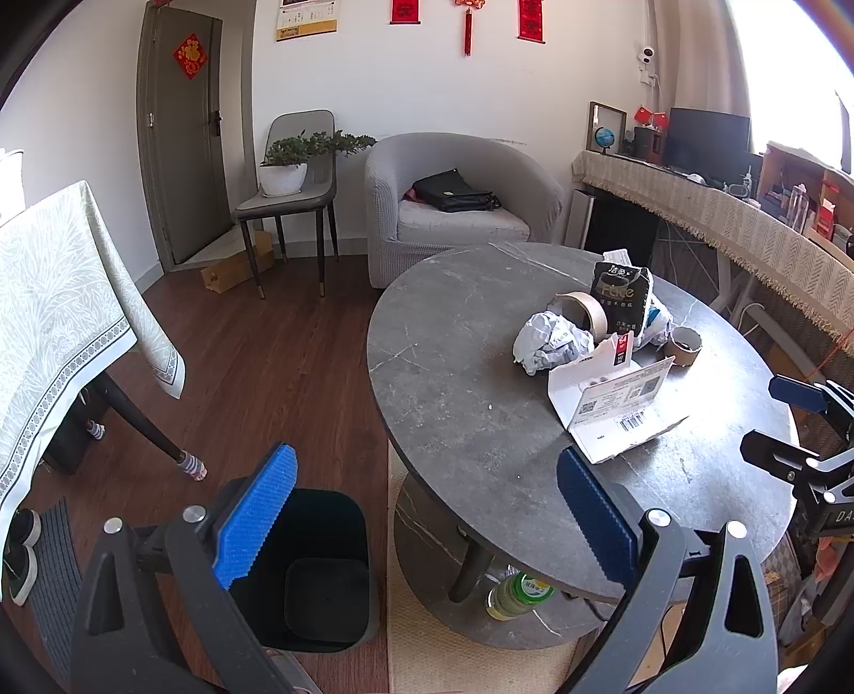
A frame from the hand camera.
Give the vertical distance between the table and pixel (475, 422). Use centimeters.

0.0 cm

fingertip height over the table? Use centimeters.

4.6 cm

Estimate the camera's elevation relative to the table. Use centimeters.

15.4 cm

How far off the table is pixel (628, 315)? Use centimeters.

3.8 cm

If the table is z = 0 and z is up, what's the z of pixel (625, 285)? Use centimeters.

5.4 cm

